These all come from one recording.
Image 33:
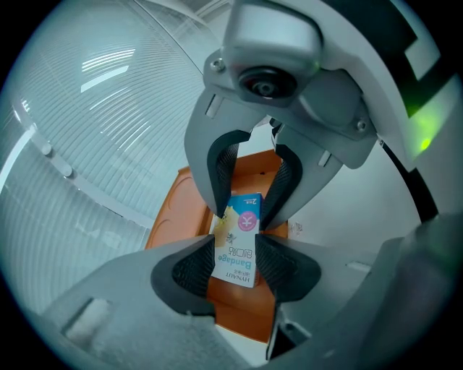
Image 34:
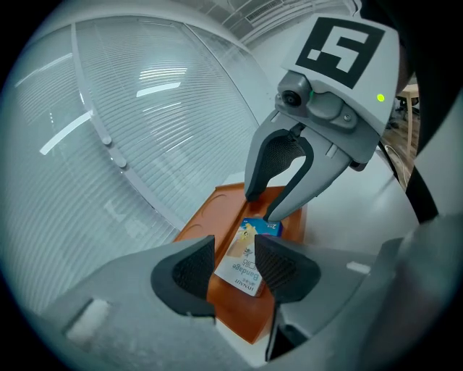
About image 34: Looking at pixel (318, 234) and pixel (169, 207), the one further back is pixel (169, 207).
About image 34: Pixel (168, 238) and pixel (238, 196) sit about 32.8 centimetres from each other.
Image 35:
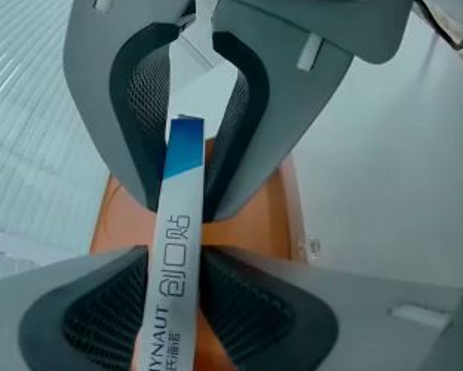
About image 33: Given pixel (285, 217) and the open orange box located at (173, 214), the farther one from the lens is the open orange box located at (173, 214).
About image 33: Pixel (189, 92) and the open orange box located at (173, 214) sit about 79.7 centimetres from each other.
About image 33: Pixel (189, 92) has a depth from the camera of 57.8 centimetres.
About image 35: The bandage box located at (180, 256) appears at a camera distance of 8.0 centimetres.
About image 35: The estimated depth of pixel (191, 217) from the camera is 8.6 centimetres.
